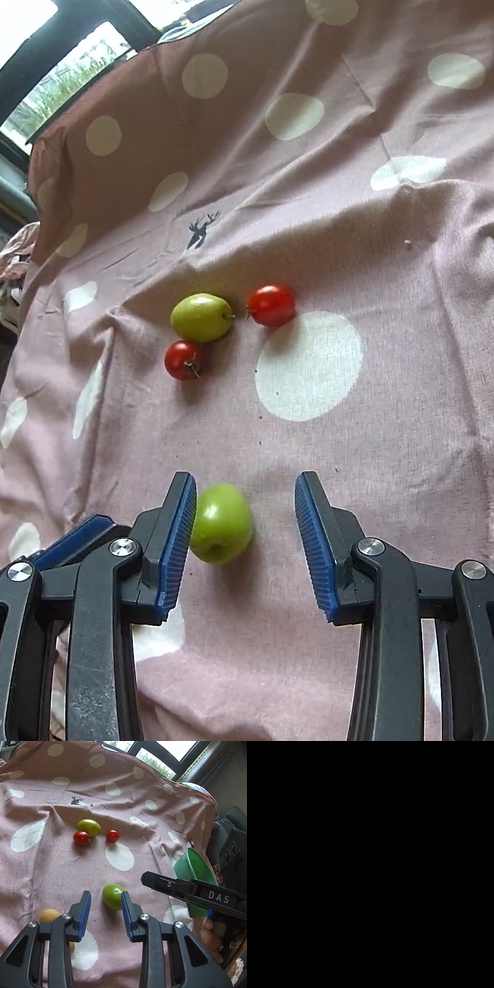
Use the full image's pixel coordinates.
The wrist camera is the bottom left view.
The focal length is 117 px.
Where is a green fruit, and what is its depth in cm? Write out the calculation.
Location: (112, 897)
Edge pixels: (110, 908), (115, 883)
Span in pixels = √((115 − 110)² + (908 − 883)²) = 25 px
True span ≈ 3.4 cm
Depth = focal length × true span / span in pixels = 117 × 3.4 / 25 = 15.9 cm
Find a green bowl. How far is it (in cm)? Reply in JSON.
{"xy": [193, 872], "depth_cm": 19.0}
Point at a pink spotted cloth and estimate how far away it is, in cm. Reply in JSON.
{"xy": [12, 874], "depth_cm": 10.9}
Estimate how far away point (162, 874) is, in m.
0.236
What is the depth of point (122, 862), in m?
0.231
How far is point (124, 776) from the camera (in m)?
0.385
